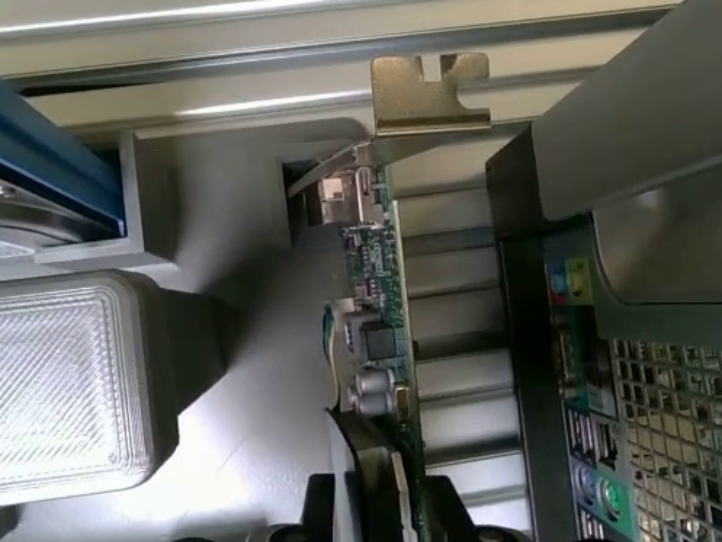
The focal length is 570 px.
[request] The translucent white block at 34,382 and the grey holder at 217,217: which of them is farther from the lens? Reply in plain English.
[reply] My answer is the grey holder.
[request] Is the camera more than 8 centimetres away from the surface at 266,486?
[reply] Yes
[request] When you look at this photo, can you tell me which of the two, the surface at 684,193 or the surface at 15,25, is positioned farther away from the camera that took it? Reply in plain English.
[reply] I'd go with the surface at 15,25.
